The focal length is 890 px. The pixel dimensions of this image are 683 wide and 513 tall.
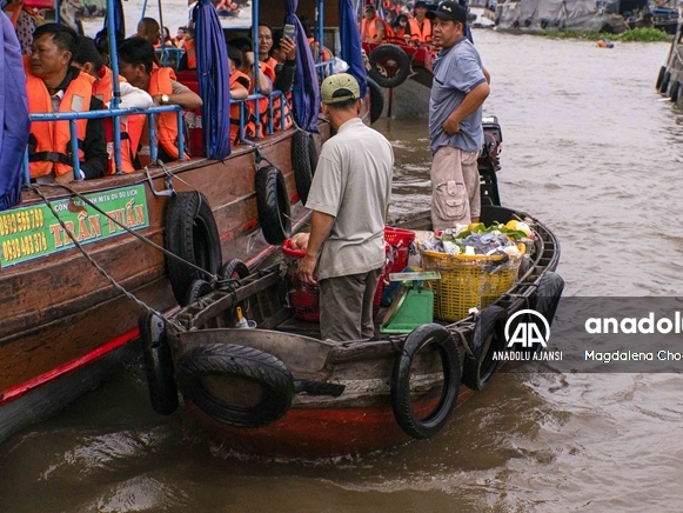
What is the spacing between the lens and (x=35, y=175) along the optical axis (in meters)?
4.82

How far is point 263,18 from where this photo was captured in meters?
12.4

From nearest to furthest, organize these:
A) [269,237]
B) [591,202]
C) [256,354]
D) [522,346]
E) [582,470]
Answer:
[256,354] → [582,470] → [522,346] → [269,237] → [591,202]

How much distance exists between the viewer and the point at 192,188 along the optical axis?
597 centimetres

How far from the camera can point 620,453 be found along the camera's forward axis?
4994mm

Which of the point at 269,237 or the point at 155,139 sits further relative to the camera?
the point at 269,237

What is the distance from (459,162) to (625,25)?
1851 inches

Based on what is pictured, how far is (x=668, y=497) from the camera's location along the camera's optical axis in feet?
15.0

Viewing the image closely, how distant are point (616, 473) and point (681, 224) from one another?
19.2 ft

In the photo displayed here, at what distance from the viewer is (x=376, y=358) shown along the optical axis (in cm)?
428

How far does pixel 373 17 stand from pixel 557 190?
22.7 ft

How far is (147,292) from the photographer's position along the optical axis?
5.46m

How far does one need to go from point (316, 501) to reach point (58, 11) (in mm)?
6820

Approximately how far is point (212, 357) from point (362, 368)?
28.2 inches

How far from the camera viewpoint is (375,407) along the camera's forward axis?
173 inches

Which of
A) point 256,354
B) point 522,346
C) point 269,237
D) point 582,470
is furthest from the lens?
point 269,237

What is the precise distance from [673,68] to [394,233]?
780 inches

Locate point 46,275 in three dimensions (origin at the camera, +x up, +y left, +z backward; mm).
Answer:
(-91, 1433, -4447)

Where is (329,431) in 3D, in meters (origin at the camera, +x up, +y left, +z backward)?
(-0.85, 0.05, -4.40)

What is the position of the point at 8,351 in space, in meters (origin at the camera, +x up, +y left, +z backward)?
(-0.43, 1.54, -4.25)

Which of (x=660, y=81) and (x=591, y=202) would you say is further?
(x=660, y=81)

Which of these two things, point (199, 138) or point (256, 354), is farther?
point (199, 138)

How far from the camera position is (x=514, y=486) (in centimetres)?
461
